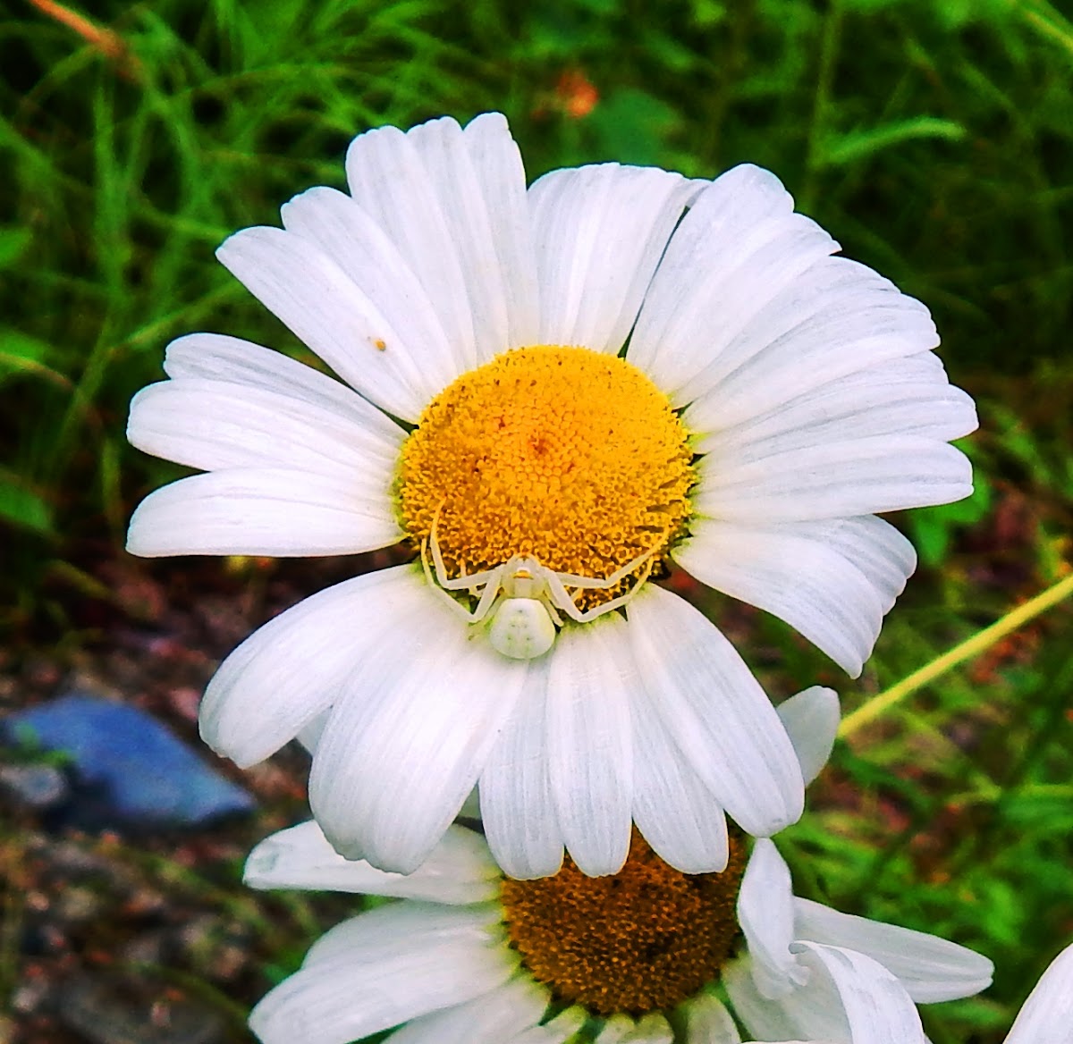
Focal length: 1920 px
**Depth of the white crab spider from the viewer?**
11.5 cm

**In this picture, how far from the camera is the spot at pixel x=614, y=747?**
10.9 cm

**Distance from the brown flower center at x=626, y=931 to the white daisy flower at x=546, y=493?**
2.8 cm

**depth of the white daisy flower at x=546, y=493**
11.7 cm

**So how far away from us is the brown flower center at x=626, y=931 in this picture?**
12.0 cm

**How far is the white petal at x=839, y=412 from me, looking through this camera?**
11.6 cm

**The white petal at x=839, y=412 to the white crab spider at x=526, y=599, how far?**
2.2 cm

